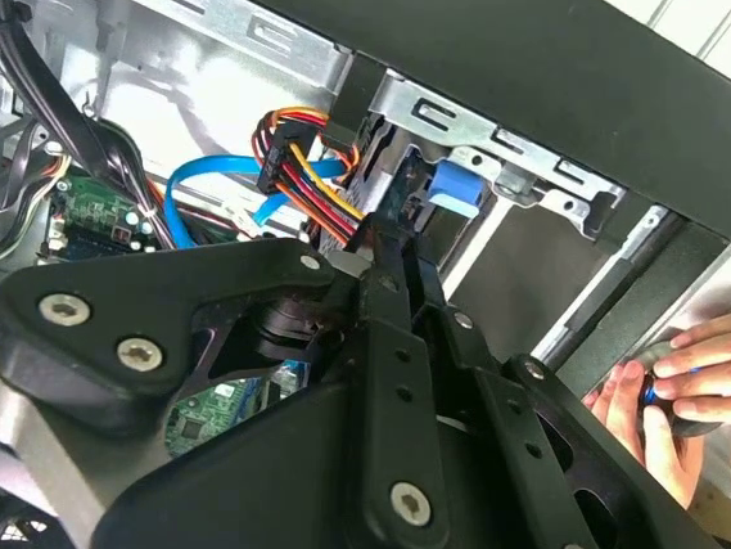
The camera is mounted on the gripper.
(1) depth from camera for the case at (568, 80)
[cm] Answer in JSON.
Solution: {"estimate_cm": 13.4}
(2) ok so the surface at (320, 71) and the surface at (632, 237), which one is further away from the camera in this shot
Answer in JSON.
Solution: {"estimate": "surface at (632, 237)"}
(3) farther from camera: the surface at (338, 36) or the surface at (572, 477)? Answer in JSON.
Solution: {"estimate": "surface at (338, 36)"}
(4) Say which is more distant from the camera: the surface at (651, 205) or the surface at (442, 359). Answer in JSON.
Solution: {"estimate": "surface at (651, 205)"}
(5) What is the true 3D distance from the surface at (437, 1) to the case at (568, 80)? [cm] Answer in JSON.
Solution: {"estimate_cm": 4.0}
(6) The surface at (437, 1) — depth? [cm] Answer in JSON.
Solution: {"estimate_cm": 12.4}
